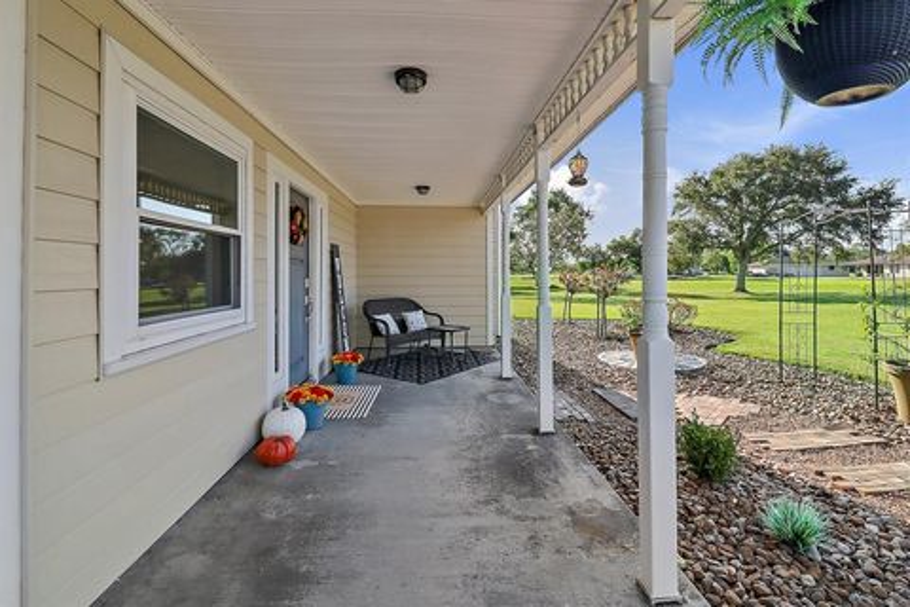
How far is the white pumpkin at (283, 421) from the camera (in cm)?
340.4
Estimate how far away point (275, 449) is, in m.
3.084
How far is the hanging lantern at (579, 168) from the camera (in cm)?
448.8
